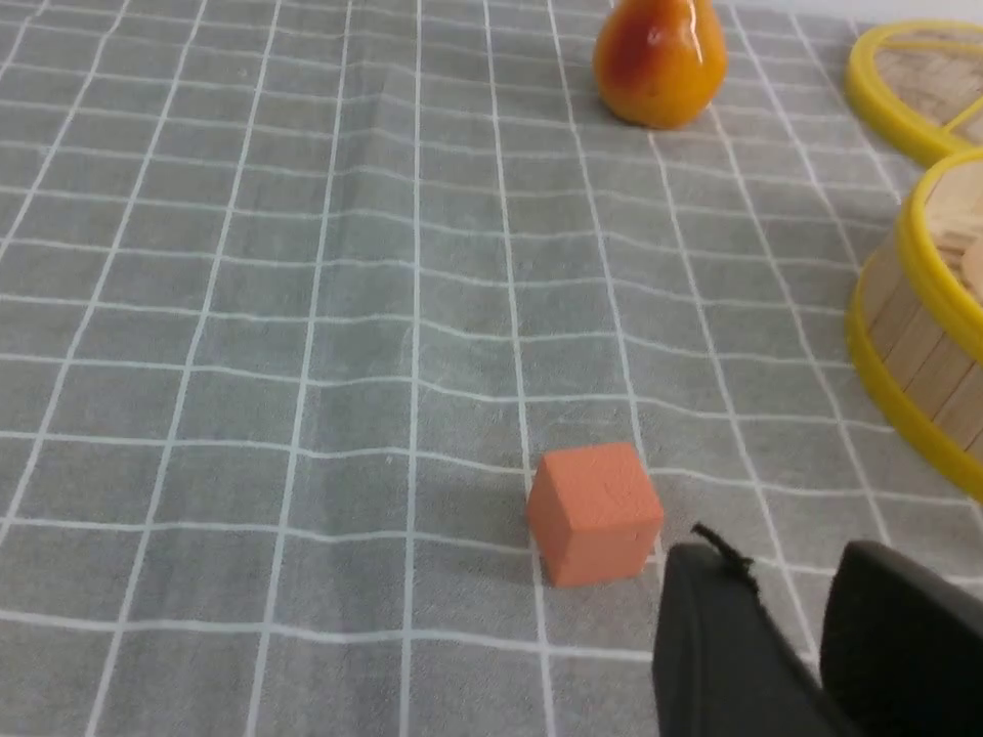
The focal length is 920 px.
<question>From the camera's view, does the orange cube seen at <595, 511> sit to the right or to the left of the steamer?</question>
<answer>left</answer>
<question>On the screen, to get to the orange cube seen at <595, 511>, which vertical direction does the steamer need to take?</question>
<answer>down</answer>
<question>Is the orange cube seen at <595, 511> wider than what fits between fingers that open to 7 centimeters? Write 1 for yes and 0 for no.</question>
<answer>0</answer>
